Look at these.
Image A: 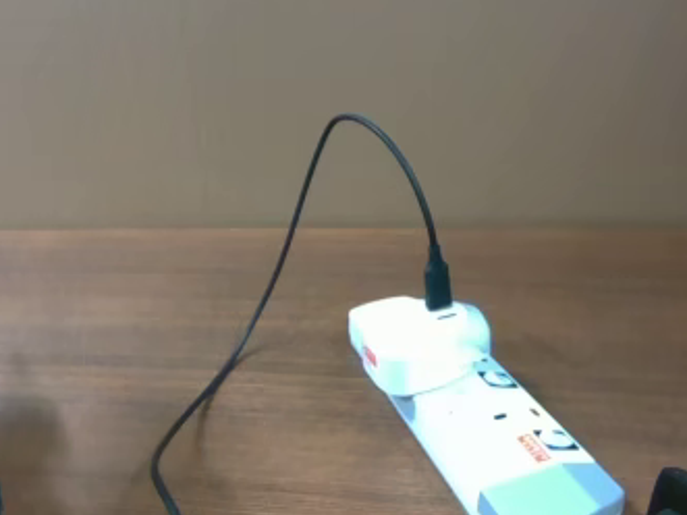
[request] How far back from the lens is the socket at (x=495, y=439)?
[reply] 0.338 metres
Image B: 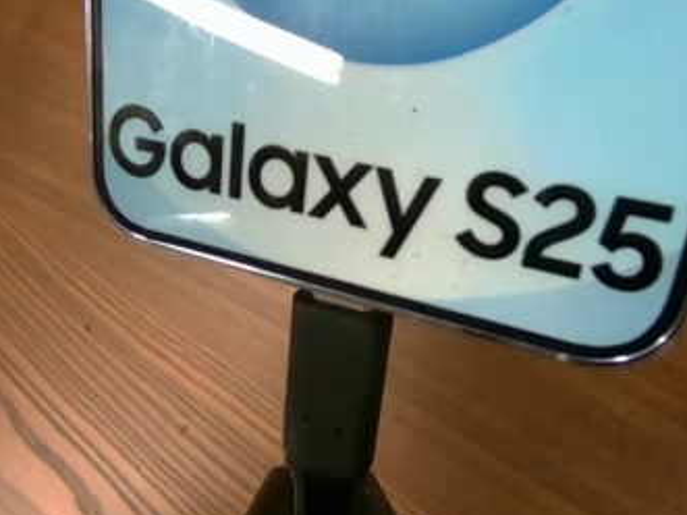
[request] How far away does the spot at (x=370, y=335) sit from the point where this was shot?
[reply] 0.080 metres
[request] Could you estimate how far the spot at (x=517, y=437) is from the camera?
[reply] 0.366 metres
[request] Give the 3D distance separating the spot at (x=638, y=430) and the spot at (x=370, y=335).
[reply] 0.319 metres
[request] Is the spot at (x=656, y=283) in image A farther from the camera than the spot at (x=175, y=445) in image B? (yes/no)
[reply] Yes
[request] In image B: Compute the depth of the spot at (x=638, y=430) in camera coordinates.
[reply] 0.351 metres
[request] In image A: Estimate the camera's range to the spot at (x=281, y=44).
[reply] 0.583 metres
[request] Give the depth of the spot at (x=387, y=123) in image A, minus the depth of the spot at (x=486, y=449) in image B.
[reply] 0.237 metres
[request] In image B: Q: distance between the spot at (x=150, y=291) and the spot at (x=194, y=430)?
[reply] 0.099 metres
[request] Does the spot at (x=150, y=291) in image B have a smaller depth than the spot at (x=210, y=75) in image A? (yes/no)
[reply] Yes
